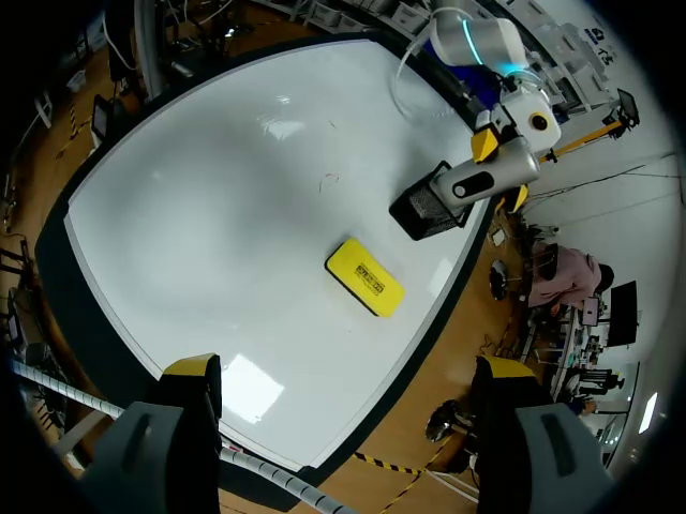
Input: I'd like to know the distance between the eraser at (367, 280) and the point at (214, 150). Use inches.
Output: 11.1 in
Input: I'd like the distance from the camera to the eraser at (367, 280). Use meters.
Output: 0.283 m
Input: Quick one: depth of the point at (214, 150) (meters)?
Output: 0.251 m
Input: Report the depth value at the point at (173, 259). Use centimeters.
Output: 21.4 cm
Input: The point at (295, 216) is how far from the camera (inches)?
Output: 11.3 in
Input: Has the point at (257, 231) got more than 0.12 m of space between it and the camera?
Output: yes
